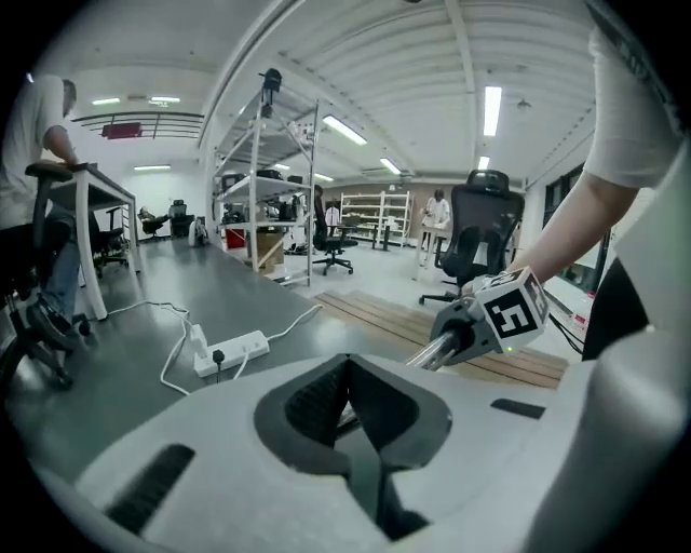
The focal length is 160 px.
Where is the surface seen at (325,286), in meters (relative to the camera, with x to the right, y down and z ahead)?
(-0.236, 0.139, 1.820)

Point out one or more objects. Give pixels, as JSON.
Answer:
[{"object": "tube", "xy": [432, 350]}]

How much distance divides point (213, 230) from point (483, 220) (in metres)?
3.38

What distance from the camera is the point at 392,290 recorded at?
1.88m

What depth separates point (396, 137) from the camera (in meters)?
3.17

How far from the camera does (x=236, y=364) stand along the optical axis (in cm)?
37.2

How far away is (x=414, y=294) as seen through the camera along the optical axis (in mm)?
1792

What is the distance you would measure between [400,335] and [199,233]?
3049 mm

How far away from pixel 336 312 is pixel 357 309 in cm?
14.7

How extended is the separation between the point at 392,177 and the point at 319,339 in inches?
251.24

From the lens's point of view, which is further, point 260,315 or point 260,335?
point 260,315

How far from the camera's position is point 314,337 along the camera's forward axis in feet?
1.80

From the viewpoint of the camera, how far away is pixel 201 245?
6.837ft

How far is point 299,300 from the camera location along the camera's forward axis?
2.591 feet

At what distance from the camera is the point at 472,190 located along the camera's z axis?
860 millimetres

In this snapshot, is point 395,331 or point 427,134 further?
point 427,134

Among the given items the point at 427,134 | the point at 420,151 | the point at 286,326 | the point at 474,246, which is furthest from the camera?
the point at 420,151

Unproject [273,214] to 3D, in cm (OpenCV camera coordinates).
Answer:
(-84.8, -70.3, 174.6)
